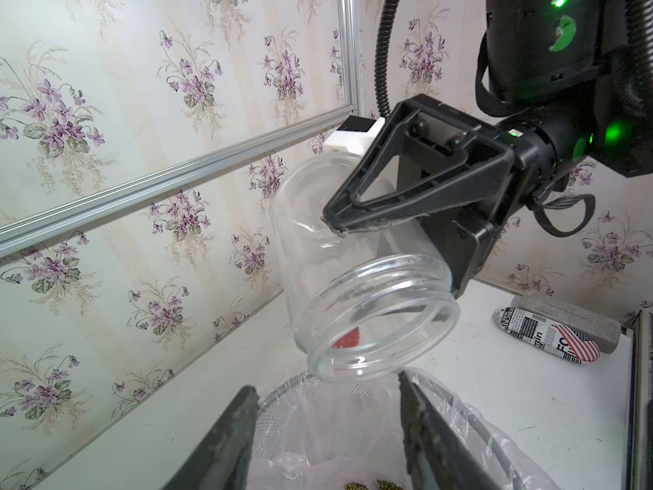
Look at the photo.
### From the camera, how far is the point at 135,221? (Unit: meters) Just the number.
0.529

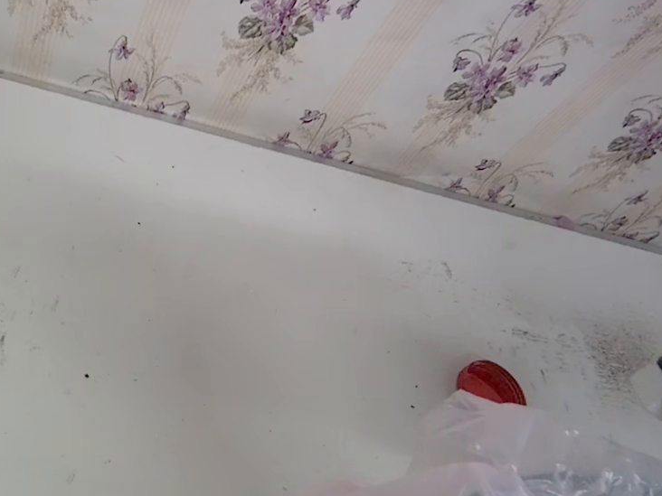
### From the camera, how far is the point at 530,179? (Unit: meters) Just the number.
0.845

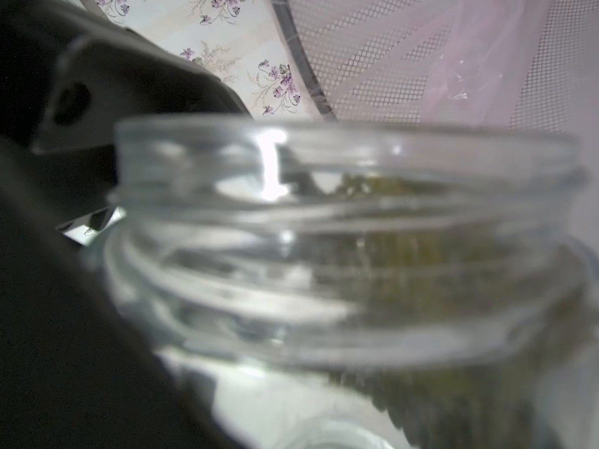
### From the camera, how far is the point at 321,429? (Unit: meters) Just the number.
0.070

